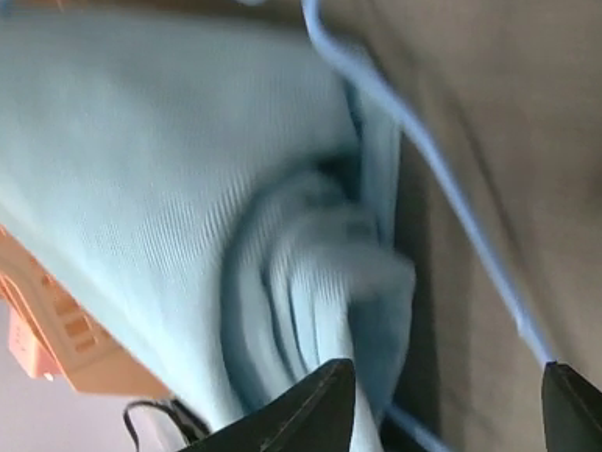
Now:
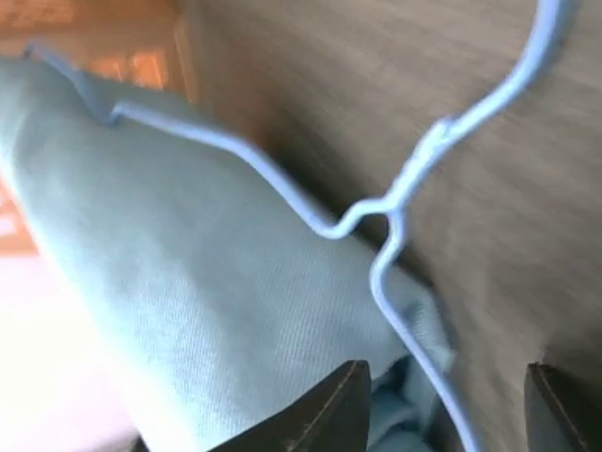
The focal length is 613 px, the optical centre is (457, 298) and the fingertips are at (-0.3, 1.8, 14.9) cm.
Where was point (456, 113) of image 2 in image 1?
out of view
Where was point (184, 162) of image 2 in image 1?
[87, 23]
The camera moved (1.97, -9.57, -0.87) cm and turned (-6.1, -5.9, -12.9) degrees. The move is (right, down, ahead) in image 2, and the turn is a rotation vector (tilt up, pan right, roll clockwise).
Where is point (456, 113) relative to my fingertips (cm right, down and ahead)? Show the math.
In image 1: out of view, so can't triangulate
Depth by eye ≈ 14.7 cm
Right of the camera = (x − centre x) × depth / focal length = (456 − 457) × 14.7 / 613 = 0.0 cm
Down from the camera = (y − centre y) × depth / focal length = (113 − 298) × 14.7 / 613 = -4.4 cm
From the fingertips = (right, down, depth) − fingertips = (0.0, -4.4, 14.7) − (-0.3, 1.8, 14.9) = (0.3, -6.2, -0.2) cm
Would closing now pinch that exact spot? no
